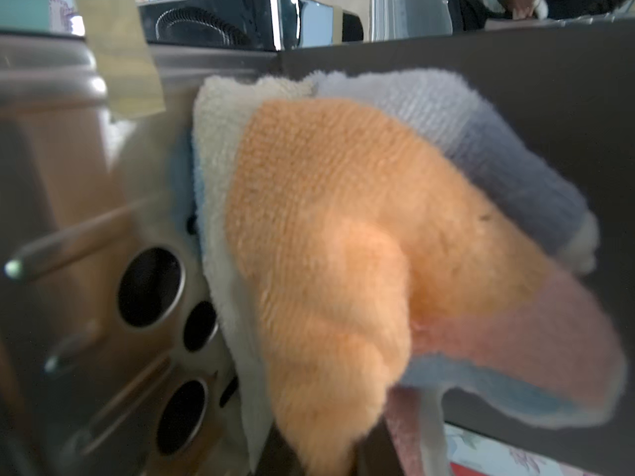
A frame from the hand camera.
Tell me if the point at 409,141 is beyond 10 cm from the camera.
No
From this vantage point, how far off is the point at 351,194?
6.5 cm
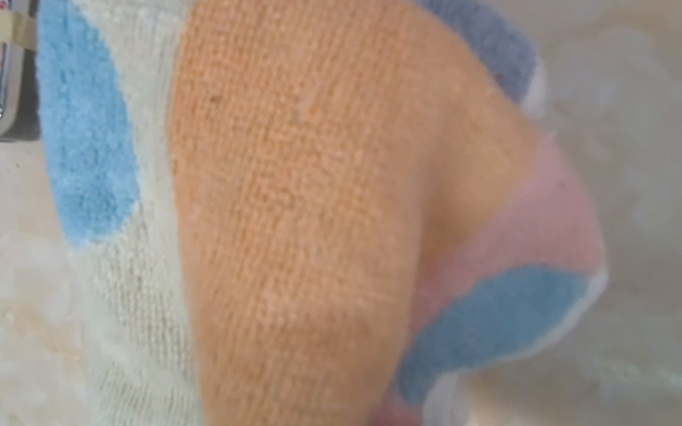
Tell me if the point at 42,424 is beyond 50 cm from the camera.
No
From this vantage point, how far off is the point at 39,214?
21.2 cm
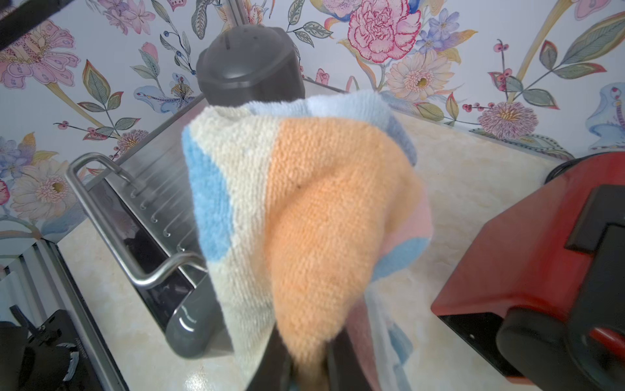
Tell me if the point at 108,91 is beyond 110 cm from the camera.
No
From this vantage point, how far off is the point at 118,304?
40.3 cm
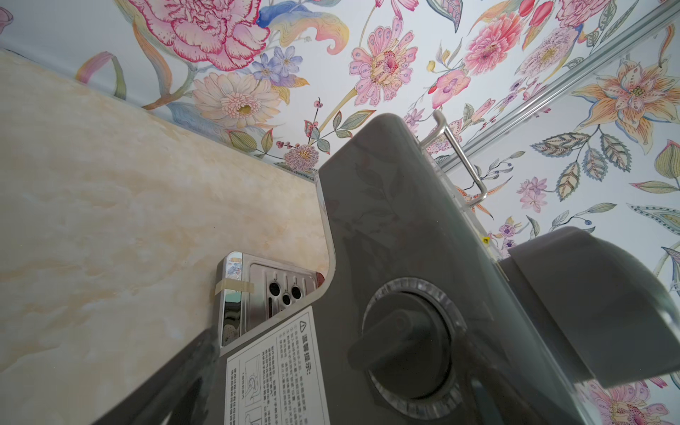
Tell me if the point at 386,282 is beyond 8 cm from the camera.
Yes
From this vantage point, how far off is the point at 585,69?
64.5 cm
